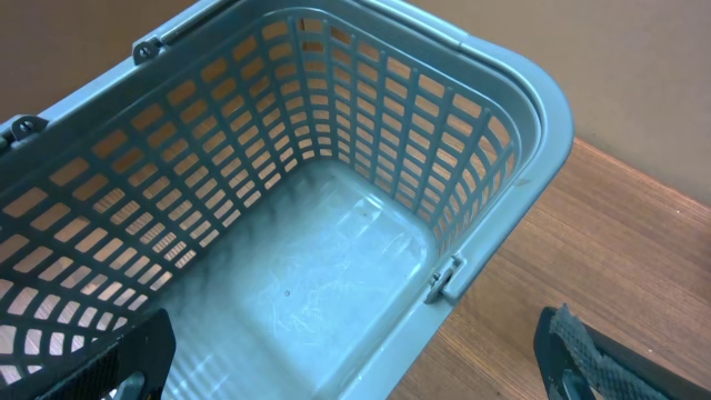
[request] How far must you still advance to be level with the basket located at (278, 187) in millimeters?
[reply] 382 millimeters
[request] Give the lateral move that would center the gripper on the basket located at (278, 187). [millimeters]
[reply] left 107 millimeters
